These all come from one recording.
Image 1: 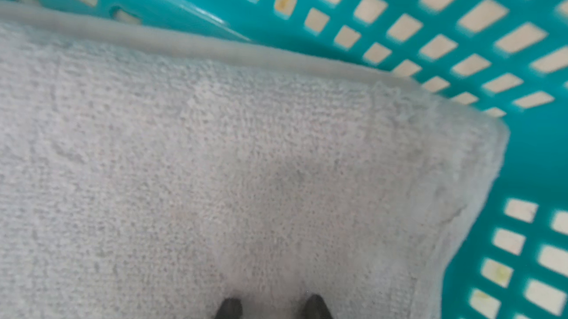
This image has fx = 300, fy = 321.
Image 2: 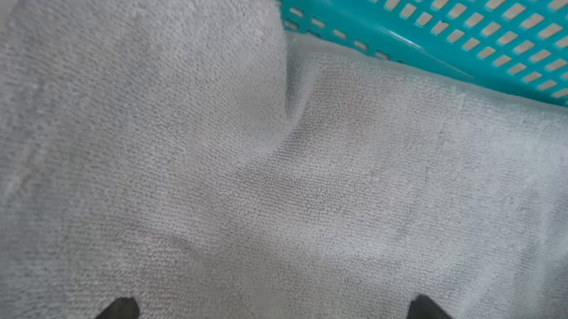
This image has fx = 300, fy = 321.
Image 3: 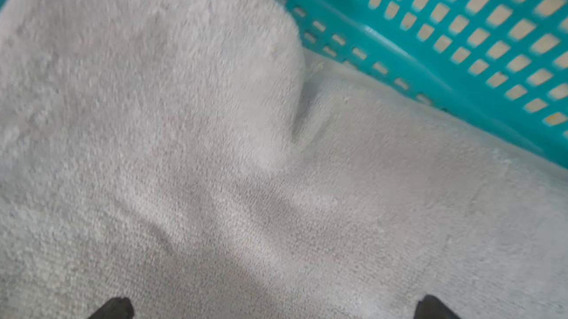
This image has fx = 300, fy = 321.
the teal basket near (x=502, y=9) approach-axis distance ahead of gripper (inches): 2.8
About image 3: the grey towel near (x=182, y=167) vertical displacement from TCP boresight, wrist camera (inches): up: 0.7
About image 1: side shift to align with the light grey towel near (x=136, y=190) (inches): left: 1.6
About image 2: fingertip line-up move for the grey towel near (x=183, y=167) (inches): left: 1.6 and up: 0.8
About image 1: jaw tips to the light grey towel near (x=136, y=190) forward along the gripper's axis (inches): 0.6
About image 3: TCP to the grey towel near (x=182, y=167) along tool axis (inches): 2.4
